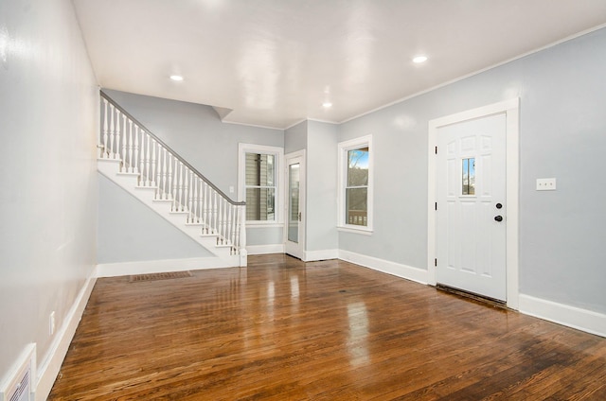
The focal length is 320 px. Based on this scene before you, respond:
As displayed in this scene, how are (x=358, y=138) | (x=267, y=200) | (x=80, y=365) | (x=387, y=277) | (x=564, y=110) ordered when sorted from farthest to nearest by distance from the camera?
(x=267, y=200) → (x=358, y=138) → (x=387, y=277) → (x=564, y=110) → (x=80, y=365)

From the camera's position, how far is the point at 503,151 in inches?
136

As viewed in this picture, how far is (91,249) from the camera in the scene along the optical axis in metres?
3.96

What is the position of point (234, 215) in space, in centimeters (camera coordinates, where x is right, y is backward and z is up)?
(-121, -557, -26)

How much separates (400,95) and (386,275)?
8.81 ft

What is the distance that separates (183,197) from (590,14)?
5.61m

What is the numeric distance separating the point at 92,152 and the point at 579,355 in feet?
17.1

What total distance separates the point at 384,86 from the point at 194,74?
8.16 feet

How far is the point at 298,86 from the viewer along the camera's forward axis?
14.2 ft

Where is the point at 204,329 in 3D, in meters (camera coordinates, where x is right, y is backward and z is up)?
(-0.87, -2.78, -1.13)

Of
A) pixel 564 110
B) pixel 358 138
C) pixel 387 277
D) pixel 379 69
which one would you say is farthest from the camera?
pixel 358 138

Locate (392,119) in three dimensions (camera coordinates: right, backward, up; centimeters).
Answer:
(139, -493, 126)

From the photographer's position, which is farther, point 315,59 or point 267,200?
point 267,200

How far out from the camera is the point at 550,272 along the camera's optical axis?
3.06 metres

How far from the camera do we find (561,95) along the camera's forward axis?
2994mm

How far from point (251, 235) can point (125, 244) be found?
2.42m

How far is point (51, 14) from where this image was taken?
1.97 m

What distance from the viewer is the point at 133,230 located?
473 cm

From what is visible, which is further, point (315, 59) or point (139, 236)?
point (139, 236)

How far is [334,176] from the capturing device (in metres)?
6.12

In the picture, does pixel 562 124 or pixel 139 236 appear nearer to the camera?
pixel 562 124

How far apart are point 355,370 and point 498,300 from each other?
229 cm

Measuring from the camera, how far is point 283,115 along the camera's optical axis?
5820 millimetres
